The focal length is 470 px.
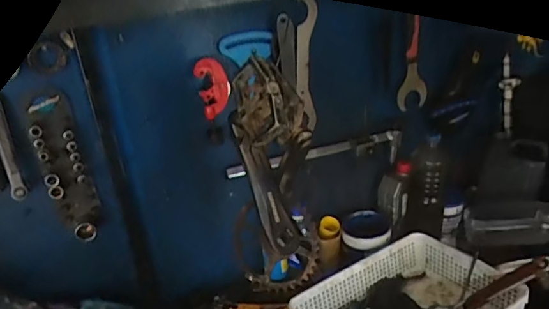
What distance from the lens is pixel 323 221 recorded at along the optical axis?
39.46 inches

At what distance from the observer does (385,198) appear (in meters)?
1.04

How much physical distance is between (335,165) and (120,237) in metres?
0.44

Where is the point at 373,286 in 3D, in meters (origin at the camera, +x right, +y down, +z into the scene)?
(0.190, 0.254, 0.908)

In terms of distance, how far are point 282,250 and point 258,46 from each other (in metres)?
0.38

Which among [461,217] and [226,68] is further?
[461,217]

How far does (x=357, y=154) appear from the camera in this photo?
0.97 meters

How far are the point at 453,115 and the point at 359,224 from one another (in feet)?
1.05

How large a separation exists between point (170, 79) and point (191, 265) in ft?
1.19

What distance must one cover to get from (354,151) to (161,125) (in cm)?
39.8

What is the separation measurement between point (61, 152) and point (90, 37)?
184 mm

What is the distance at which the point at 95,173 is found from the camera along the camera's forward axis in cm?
79.6

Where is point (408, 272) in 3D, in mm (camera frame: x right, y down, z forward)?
(270, 239, 950)

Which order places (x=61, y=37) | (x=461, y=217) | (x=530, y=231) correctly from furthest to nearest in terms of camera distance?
1. (x=461, y=217)
2. (x=530, y=231)
3. (x=61, y=37)

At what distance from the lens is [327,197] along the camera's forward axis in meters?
1.03

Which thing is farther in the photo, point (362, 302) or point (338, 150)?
point (338, 150)

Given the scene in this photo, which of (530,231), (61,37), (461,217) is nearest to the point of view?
(61,37)

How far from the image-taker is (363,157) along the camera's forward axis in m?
0.97

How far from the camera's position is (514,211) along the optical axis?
1025mm

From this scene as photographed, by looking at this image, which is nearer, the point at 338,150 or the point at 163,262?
the point at 163,262

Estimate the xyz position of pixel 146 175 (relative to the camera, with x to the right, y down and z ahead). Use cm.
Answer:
(-22.5, 3.8, 82.8)

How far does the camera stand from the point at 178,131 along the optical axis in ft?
2.68

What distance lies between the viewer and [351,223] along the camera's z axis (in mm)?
1032
